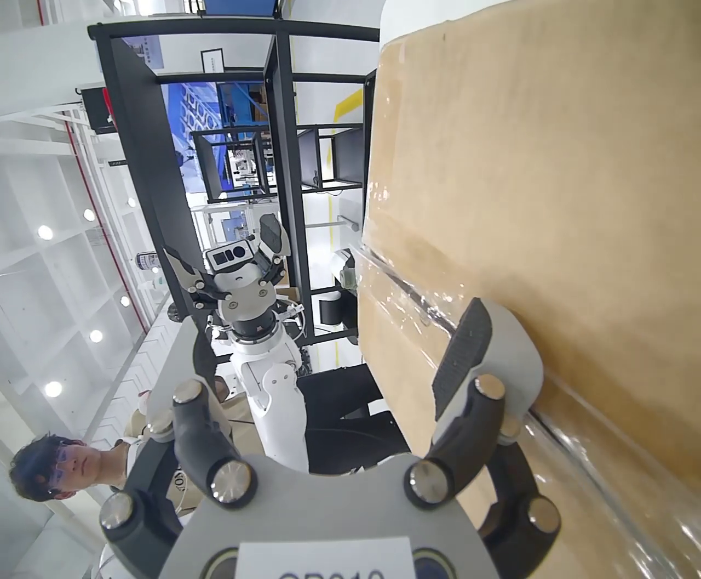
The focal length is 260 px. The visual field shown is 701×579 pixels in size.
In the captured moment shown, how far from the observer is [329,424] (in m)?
0.861

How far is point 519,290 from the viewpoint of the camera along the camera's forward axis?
0.354 feet

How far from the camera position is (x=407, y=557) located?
0.157 feet

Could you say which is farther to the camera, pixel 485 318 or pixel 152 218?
pixel 152 218

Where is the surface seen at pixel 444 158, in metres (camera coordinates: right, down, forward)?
(0.050, -0.060, 0.128)

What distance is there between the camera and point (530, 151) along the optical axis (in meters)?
0.091

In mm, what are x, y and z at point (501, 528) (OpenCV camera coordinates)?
(40, 62, 62)

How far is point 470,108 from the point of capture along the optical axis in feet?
0.356

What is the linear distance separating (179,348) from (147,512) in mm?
45

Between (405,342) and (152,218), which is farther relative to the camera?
(152,218)

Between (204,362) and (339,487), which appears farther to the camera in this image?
(204,362)

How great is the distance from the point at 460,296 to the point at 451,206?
46 mm

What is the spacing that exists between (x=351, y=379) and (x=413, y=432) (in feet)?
2.471

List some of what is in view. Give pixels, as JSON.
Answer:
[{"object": "box", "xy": [547, 164]}]

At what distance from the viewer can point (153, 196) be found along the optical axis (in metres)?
0.573

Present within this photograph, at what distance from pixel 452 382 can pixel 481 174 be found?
87mm

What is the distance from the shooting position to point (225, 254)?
1.215 ft

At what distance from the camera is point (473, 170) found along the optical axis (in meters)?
0.115
